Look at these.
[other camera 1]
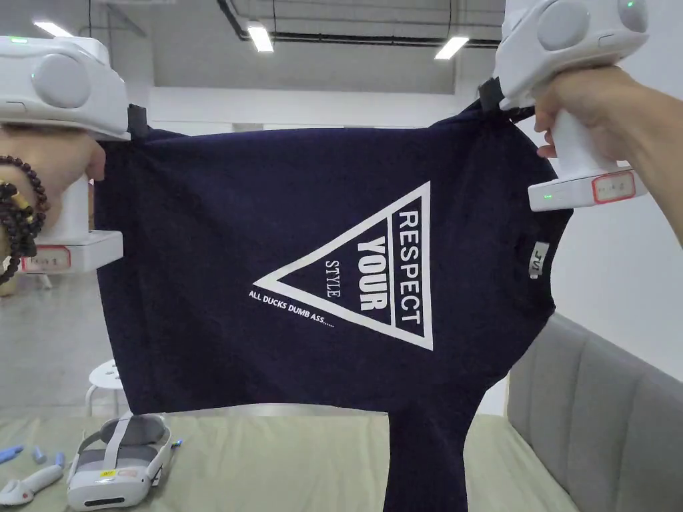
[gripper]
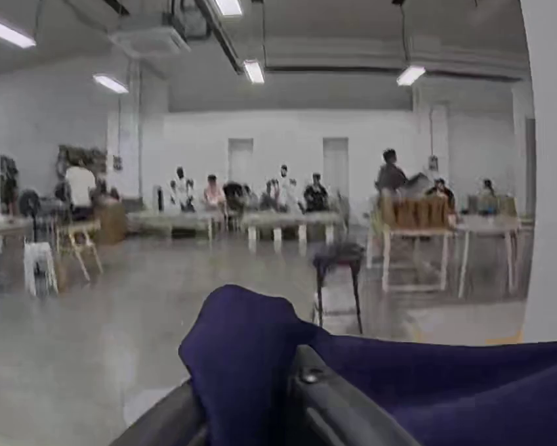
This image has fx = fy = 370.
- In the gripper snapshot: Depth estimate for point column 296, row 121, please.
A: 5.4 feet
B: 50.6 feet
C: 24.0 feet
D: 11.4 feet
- C
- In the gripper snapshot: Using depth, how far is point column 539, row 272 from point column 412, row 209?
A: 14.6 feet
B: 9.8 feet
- B
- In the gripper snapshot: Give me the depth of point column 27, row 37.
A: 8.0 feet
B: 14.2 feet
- B
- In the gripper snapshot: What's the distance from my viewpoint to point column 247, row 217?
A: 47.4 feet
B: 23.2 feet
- B
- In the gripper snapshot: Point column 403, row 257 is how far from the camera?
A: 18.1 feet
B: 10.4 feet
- A
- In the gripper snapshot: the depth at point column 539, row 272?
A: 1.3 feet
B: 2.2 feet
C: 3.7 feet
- C
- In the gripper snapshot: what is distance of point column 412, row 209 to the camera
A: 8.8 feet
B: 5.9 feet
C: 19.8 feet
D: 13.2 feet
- D
